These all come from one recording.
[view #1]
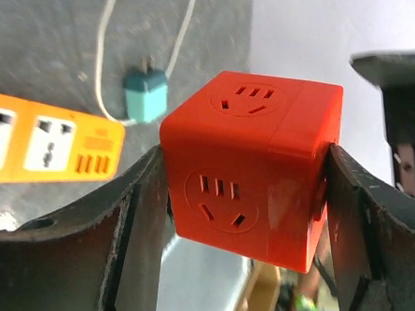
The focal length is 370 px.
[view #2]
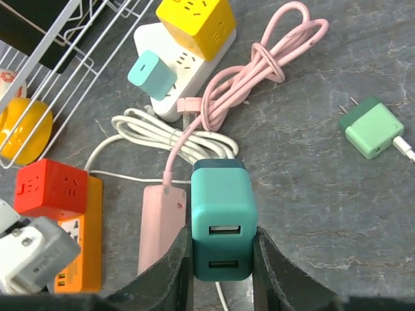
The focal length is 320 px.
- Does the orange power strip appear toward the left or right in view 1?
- left
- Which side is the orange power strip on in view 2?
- left
